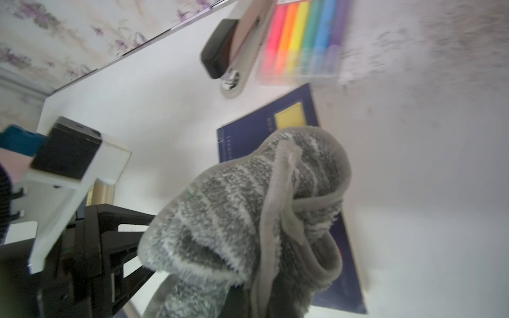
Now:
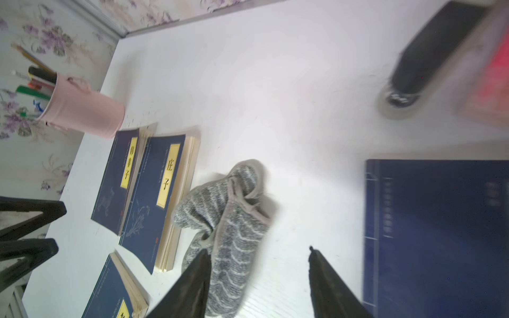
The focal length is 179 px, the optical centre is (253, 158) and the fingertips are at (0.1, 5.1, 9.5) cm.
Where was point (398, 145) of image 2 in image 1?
[235, 114]
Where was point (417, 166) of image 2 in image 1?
[238, 122]
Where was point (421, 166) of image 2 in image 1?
[240, 121]
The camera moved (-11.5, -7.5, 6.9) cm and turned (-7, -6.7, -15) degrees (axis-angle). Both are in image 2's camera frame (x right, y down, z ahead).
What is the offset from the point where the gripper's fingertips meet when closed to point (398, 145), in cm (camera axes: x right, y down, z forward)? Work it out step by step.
Match in image 1: (235, 114)
Lens distortion: small
With the camera's turn undone = (235, 114) rotated by (7, 6.7, 15) degrees = (271, 90)
Parallax in x = 271 − 398 = -127 px
Pixels from centre = 271 − 253 = 18 px
Depth = (focal length × move right − pixels from centre × move ahead) ÷ parallax = (179 × (-11.5) − 18 × 6.9) ÷ (-127) = (-2058.5 − 124.2) ÷ (-127) = -2182.7 ÷ (-127) = 17.2 cm
Right of the camera ≈ 14.1 cm
Down from the camera ≈ -1.2 cm
Offset = (right, down, depth) − fingertips = (14.1, -1.2, 17.2) − (0.1, 5.1, 9.5) = (14.0, -6.3, 7.7) cm
Is that point where the fingertips would close? no
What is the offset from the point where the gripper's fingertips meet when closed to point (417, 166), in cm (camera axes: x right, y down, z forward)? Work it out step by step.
Match in image 1: (238, 122)
Lens distortion: small
With the camera's turn undone = (238, 122) rotated by (7, 6.7, 15) degrees = (272, 99)
Parallax in x = 272 − 417 = -145 px
Pixels from centre = 272 − 253 = 19 px
Depth = (focal length × move right − pixels from centre × move ahead) ÷ parallax = (179 × (-11.5) − 19 × 6.9) ÷ (-145) = (-2058.5 − 131.1) ÷ (-145) = -2189.6 ÷ (-145) = 15.1 cm
Right of the camera ≈ 14.0 cm
Down from the camera ≈ 0.6 cm
Offset = (right, down, depth) − fingertips = (14.0, 0.6, 15.1) − (0.1, 5.1, 9.5) = (13.9, -4.5, 5.6) cm
Is that point where the fingertips would close? no
